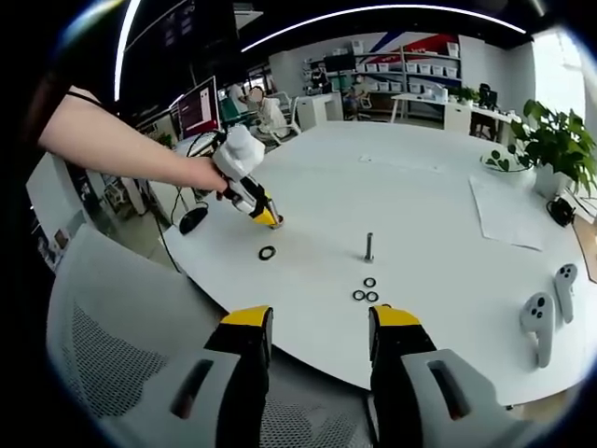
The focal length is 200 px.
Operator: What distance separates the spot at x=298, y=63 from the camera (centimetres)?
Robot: Approx. 463 cm.
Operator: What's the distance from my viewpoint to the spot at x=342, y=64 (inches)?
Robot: Approx. 130 in.
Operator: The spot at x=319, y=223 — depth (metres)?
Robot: Approx. 0.42 m.
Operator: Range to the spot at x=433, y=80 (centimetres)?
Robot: Approx. 341 cm.
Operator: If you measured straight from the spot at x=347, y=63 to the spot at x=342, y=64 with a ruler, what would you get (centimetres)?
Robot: Approx. 12 cm.
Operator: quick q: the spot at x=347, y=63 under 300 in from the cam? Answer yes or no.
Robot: Yes.
